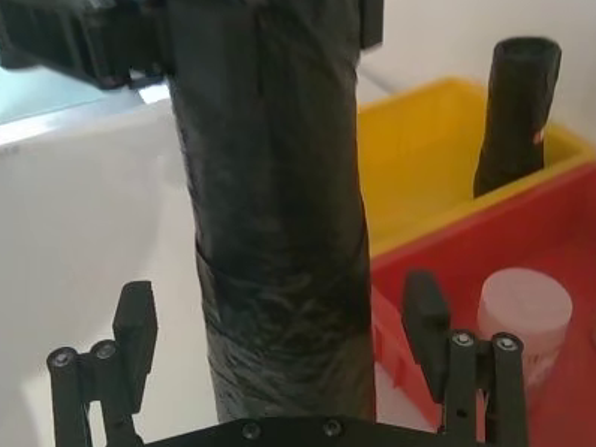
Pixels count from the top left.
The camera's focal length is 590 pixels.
Depth check: which is nearer the camera, the point at (72, 166) or the point at (289, 247)? Tell me briefly. The point at (289, 247), by the look of it.
What is the depth value of the point at (286, 405) in cm? Tell me briefly. About 17.2 centimetres from the camera.
Along the viewing direction, how far away is the point at (444, 217) in cm? Tell me briefly. The point at (444, 217) sits about 43.4 centimetres away.
From the camera, how far is the point at (569, 172) in cm? Tell me briefly. Roughly 46.9 centimetres from the viewpoint.
How far away from the viewer does the point at (189, 407) sit in cm? Tell me briefly. About 41.2 centimetres.
What's the depth to the point at (18, 172) in cm? Tell me briefly. I'd estimate 63.1 centimetres.
What is the true 3D distance from the point at (18, 172) to the point at (286, 405) in cm? Tell me briefly. The distance is about 56.4 centimetres.
how far is the point at (444, 217) from the point at (289, 247) in real life
Give it in cm. Tell me briefly. Estimated: 30.9 centimetres.
